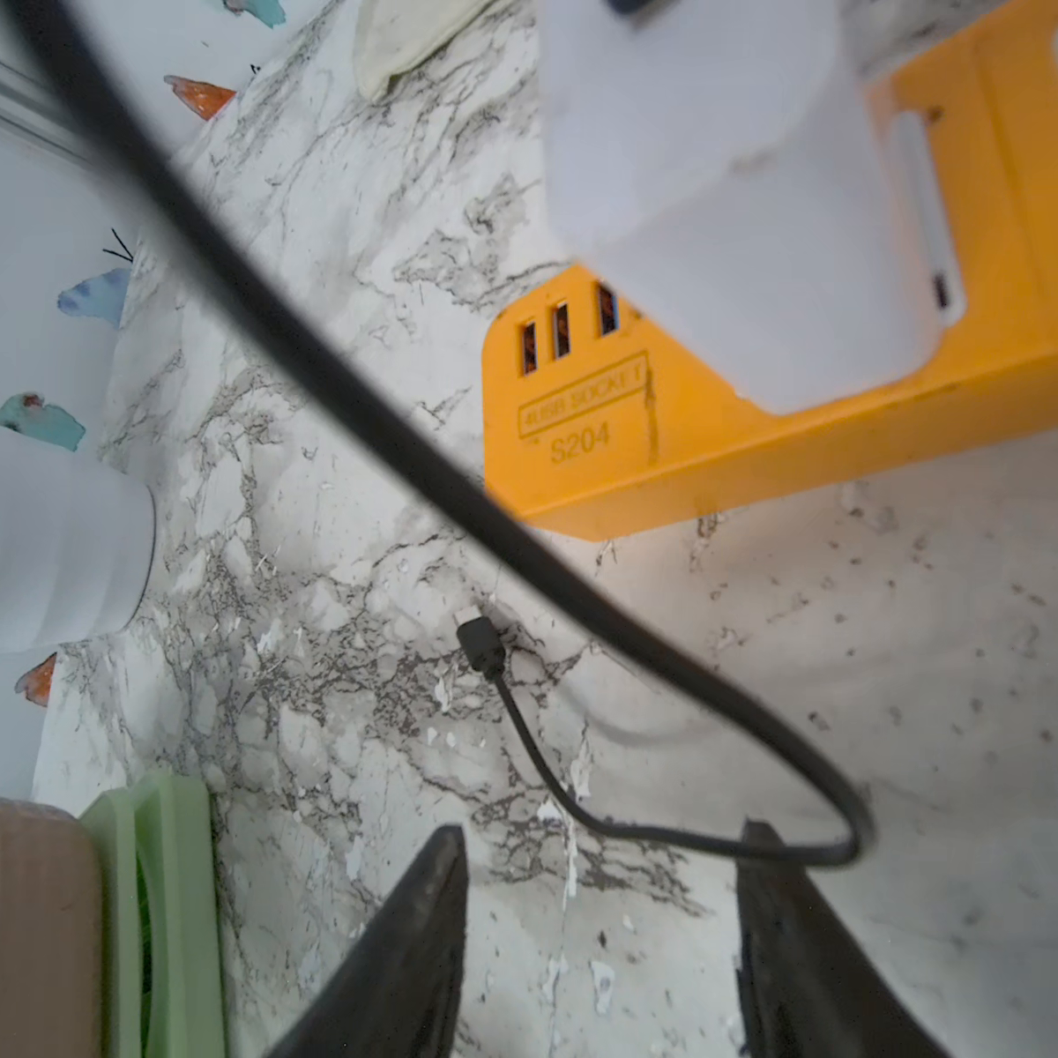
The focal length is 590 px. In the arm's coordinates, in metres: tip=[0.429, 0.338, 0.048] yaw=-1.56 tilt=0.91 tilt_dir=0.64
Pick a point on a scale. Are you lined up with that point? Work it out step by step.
Scale: pixel (163, 916)
Spot straight below the gripper: (696, 821)
Gap right in the image ≈ -0.215 m
Gap up in the image ≈ -0.057 m
Image right, in the arm's axes = (cos(yaw), sin(yaw)) = (cos(-1.56), sin(-1.56)) = (0.011, -1.000)
Image up, in the arm's axes = (-sin(yaw), cos(yaw)) = (1.000, 0.011)
Move = gap right × image right + gap up × image up = -0.215 × (0.011, -1.000) + (-0.057) × (1.000, 0.011) = (-0.059, 0.214) m
Target = tip + move = (0.429, 0.338) + (-0.059, 0.214) = (0.370, 0.552) m
Length of the move = √((-0.059)² + 0.214²) = 0.222 m
Lined up (within 0.02 m)? 0.222 ≥ 0.02, so no
